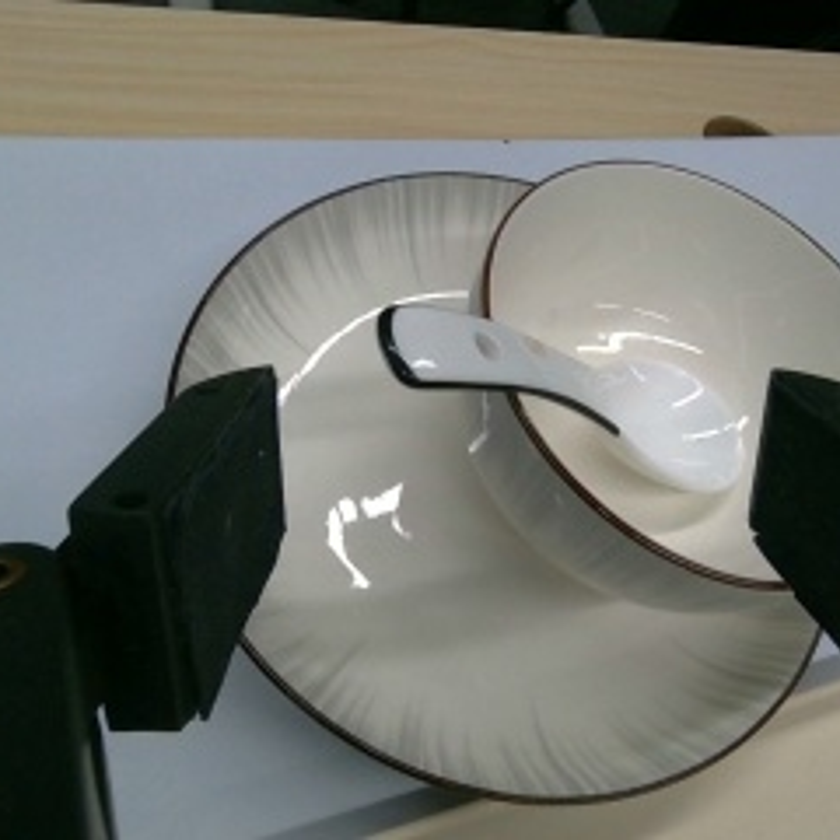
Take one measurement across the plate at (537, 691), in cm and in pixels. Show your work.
Real size ≈ 16.8 cm
Edges: (264, 231), (632, 793)
Apparent size = √((632 - 264)² + (793 - 231)²) = 672 px
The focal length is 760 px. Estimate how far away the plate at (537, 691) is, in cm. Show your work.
Distance = focal length × real size / apparent size = 760 × 16.8 / 672 = 19.0 cm
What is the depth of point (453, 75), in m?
0.351
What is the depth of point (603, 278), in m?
0.213
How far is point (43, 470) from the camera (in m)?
0.195
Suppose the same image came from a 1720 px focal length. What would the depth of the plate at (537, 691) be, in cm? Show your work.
Distance = focal length × real size / apparent size = 1720 × 16.8 / 672 = 43.0 cm
